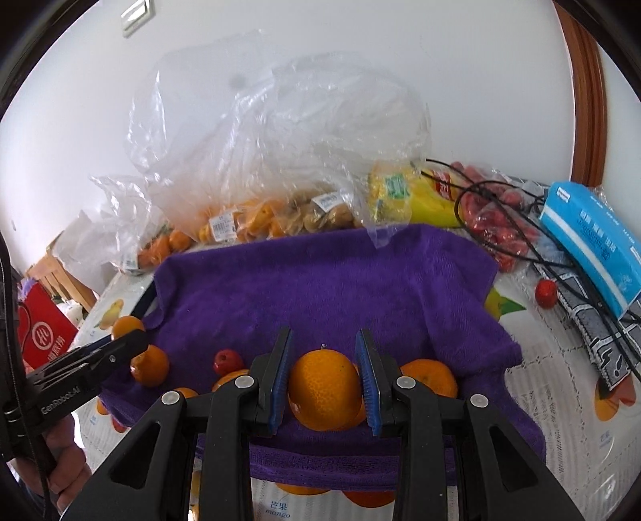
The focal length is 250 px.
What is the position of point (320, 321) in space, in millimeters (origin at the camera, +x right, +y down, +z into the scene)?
(-4, 41, 208)

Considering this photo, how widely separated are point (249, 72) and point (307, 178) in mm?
145

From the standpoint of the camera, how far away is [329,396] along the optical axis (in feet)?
0.284

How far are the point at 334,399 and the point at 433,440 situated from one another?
0.147ft

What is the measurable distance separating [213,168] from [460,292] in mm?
277

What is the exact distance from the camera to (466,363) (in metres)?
0.119

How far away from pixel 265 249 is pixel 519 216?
28.8cm

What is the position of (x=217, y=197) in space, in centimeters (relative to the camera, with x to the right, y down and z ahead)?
(-14.2, -9.9, 29.2)

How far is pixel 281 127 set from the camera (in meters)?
0.207

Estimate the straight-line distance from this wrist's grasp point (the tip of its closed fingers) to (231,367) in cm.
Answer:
9.0

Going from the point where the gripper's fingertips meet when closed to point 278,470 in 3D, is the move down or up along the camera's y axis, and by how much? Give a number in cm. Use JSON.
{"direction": "down", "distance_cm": 7.1}

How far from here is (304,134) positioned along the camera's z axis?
0.216m

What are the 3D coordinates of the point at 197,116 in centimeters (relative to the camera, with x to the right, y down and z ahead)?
(-13.2, -16.1, 19.1)

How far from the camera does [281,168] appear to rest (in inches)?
10.00

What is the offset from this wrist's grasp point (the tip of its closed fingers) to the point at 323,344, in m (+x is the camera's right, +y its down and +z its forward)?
(-0.003, 0.020, 0.060)

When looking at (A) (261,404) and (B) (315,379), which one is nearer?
(A) (261,404)

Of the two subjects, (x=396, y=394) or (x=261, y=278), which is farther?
(x=261, y=278)

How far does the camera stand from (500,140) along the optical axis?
29.3 centimetres

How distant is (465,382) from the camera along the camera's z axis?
11.5cm

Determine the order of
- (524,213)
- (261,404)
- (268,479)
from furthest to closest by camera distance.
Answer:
(524,213) → (268,479) → (261,404)

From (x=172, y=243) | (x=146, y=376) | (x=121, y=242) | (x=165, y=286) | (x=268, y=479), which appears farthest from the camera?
(x=172, y=243)

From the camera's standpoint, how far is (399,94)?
121mm

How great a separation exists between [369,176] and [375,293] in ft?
0.399

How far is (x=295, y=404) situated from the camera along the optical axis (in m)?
0.091

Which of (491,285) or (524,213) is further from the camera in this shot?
(524,213)

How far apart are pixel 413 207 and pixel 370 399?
23.0 centimetres

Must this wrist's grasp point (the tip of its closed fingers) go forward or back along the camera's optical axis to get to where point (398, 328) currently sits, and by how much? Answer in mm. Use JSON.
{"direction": "forward", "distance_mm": 56}
